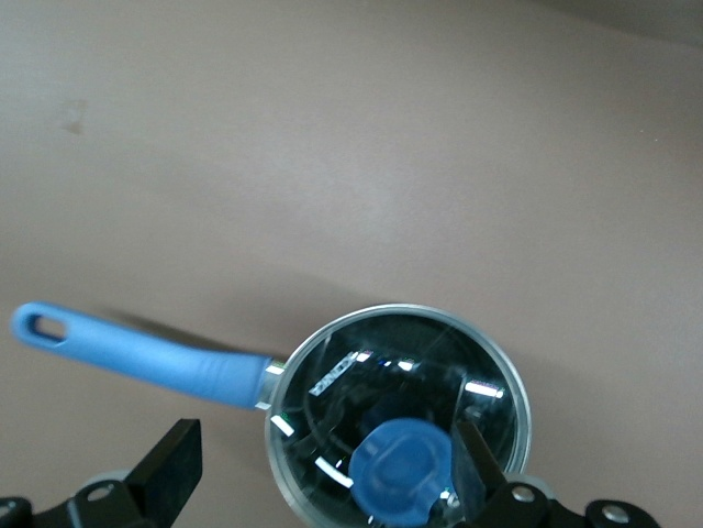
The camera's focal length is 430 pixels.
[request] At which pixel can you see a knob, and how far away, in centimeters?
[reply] <405, 473>, 23.3 cm
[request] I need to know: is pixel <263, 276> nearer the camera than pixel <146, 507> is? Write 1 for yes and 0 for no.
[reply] 0
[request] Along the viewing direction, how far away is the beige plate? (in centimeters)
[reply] This image doesn't seem to have a beige plate in it.
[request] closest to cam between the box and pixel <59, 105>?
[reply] I can't see the box here.
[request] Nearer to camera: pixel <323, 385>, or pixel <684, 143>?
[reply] pixel <323, 385>
